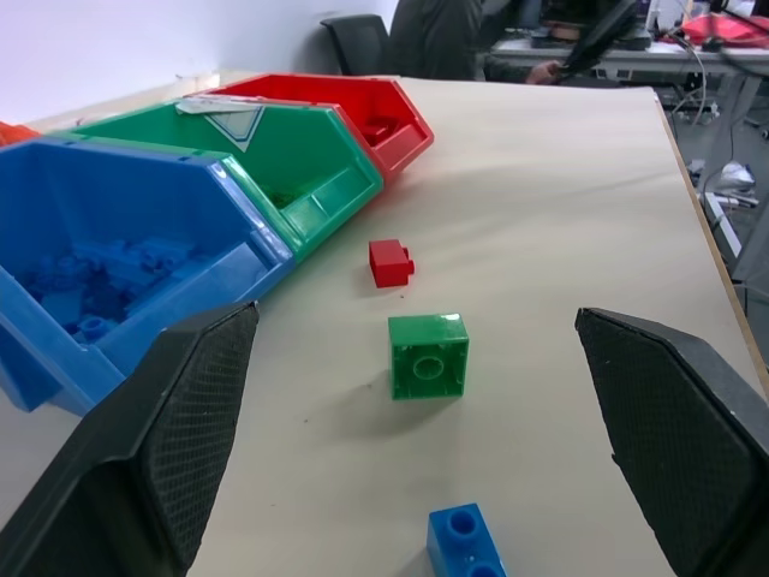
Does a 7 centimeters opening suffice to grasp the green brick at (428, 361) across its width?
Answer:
yep
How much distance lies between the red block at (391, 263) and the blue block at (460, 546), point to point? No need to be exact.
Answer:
roughly 17 centimeters
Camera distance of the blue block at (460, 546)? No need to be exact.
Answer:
roughly 14 centimeters
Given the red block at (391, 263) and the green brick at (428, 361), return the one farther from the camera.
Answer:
the red block
